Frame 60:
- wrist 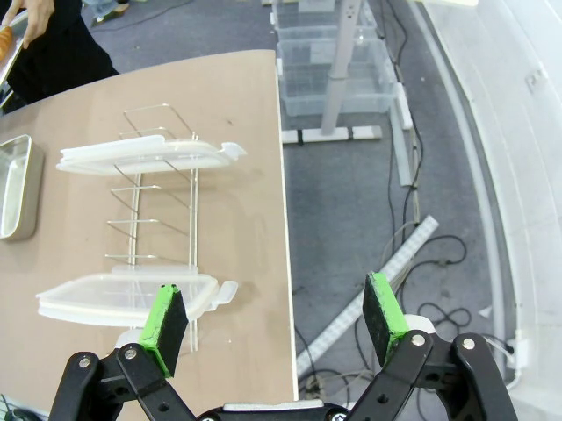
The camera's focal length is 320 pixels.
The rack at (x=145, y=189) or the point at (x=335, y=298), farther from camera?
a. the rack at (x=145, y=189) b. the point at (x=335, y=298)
b
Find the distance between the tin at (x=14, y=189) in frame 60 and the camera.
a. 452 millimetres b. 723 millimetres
a
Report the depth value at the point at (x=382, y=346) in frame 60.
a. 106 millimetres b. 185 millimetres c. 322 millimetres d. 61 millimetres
a
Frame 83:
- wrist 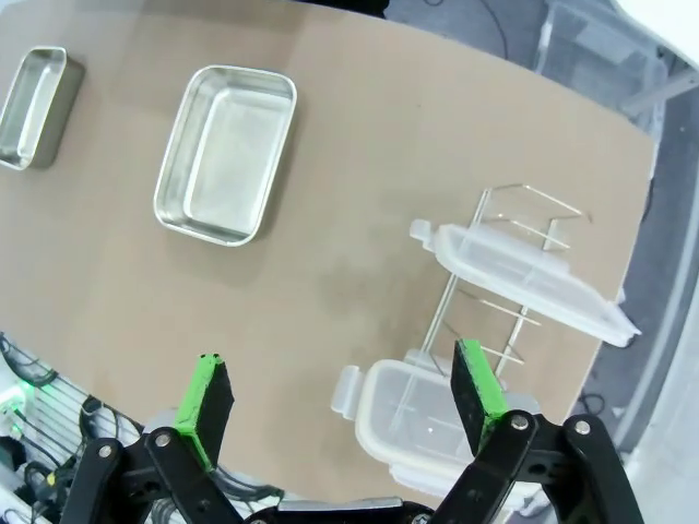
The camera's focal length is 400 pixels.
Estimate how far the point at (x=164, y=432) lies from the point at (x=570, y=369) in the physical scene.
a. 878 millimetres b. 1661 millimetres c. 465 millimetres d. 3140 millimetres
c
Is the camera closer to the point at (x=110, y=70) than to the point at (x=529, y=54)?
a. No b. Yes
b
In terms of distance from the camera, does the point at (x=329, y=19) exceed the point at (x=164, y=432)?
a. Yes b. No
a
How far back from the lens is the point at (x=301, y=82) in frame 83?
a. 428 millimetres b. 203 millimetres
a
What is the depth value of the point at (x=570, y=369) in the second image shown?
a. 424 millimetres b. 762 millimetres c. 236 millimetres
a
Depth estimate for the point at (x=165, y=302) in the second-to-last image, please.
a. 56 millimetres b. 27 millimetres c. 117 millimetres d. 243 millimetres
c
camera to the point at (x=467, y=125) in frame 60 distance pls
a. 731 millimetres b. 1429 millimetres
b
